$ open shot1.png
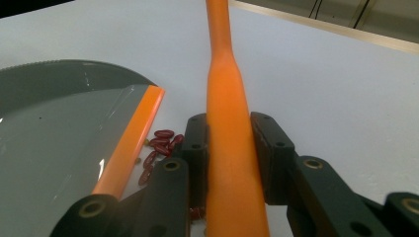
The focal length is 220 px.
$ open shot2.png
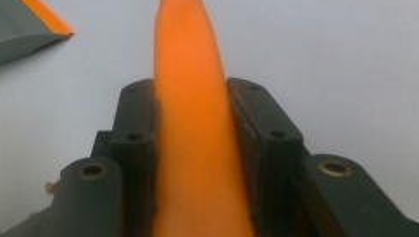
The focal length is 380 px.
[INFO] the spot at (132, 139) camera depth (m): 0.08
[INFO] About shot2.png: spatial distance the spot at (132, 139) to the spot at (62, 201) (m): 0.02
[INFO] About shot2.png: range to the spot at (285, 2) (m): 0.32
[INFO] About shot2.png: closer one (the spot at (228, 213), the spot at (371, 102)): spot at (228, 213)
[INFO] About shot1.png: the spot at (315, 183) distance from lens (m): 0.06
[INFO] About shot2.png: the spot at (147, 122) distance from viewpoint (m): 0.08
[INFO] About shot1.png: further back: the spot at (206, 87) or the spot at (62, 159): spot at (206, 87)
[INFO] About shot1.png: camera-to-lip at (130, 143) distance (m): 0.17
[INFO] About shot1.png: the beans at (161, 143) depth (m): 0.18
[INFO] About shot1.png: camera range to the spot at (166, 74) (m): 0.25
